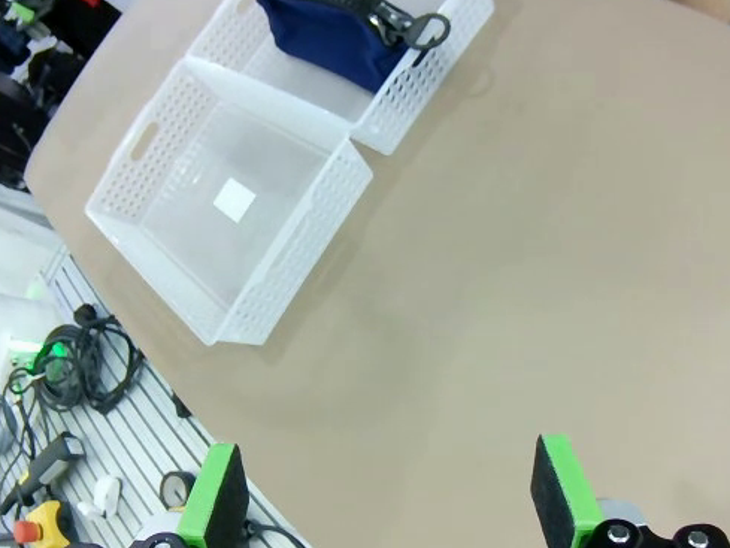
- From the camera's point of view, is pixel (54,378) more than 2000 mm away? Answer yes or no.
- no
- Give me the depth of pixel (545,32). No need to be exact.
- roughly 462 mm
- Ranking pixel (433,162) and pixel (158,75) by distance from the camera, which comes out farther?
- pixel (158,75)
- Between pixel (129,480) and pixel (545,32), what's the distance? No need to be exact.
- roughly 789 mm
